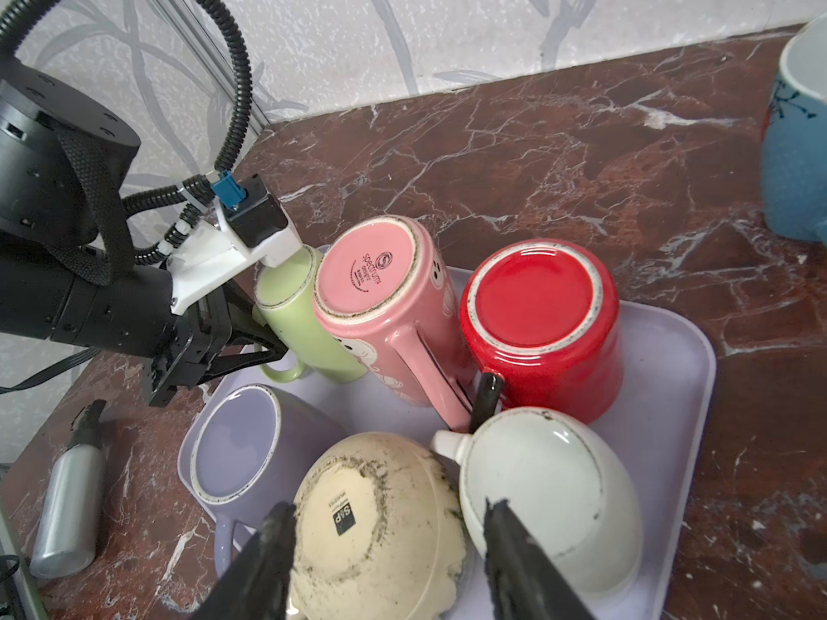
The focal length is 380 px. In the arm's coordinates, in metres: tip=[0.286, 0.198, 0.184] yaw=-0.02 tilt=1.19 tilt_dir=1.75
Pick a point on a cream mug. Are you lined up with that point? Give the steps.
Cream mug: pixel (361, 569)
Where the gripper would land, going straight down: (515, 578)
Offset right in the picture: about -0.050 m
Offset up in the picture: about -0.001 m
Picture right, in the arm's axes = (cos(yaw), sin(yaw)) = (cos(-0.02), sin(-0.02)) = (1.000, -0.020)
Picture up, in the arm's axes = (-sin(yaw), cos(yaw)) = (0.020, 1.000)
Move = offset right * picture right + offset up * picture up = -0.050 * (1.000, -0.020) + (-0.001) * (0.020, 1.000) = (-0.050, 0.000) m
Goal = tip + move = (0.286, 0.198) + (-0.050, 0.000) = (0.236, 0.198) m
Length of the move = sqrt((-0.050)^2 + 0.000^2) = 0.050 m
Lined up (within 0.02 m)? 0.050 >= 0.02, so no
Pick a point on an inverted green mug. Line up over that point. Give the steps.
Inverted green mug: pixel (291, 308)
Where the gripper would land, going straight down: (515, 578)
Offset right in the picture: about -0.103 m
Offset up in the picture: about 0.145 m
Picture right, in the arm's axes = (cos(yaw), sin(yaw)) = (cos(-0.02), sin(-0.02)) = (1.000, -0.020)
Picture up, in the arm's axes = (-sin(yaw), cos(yaw)) = (0.020, 1.000)
Move = offset right * picture right + offset up * picture up = -0.103 * (1.000, -0.020) + 0.145 * (0.020, 1.000) = (-0.100, 0.147) m
Goal = tip + move = (0.286, 0.198) + (-0.100, 0.147) = (0.186, 0.345) m
Length of the move = sqrt((-0.100)^2 + 0.147^2) = 0.178 m
Lined up before moving (within 0.02 m)? 0.178 >= 0.02, so no
